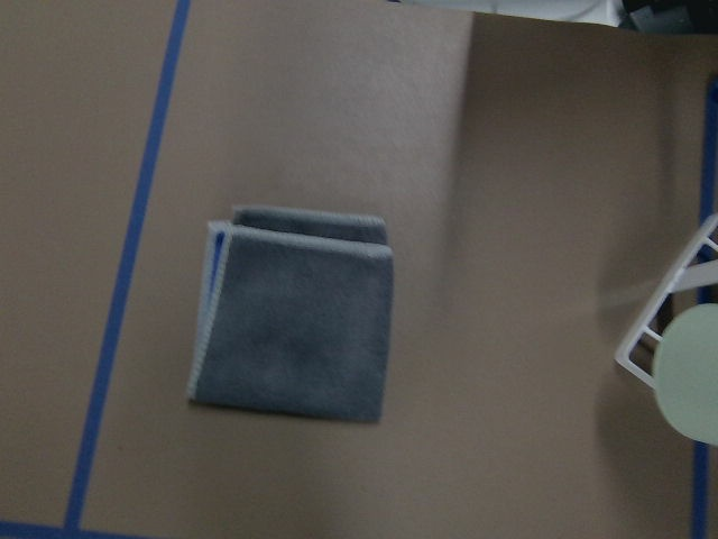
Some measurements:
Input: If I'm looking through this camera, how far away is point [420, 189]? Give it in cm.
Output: 36.9cm
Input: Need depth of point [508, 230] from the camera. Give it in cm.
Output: 36.6cm
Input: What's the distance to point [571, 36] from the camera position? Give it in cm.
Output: 39.3cm
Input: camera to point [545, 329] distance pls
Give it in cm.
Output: 35.5cm
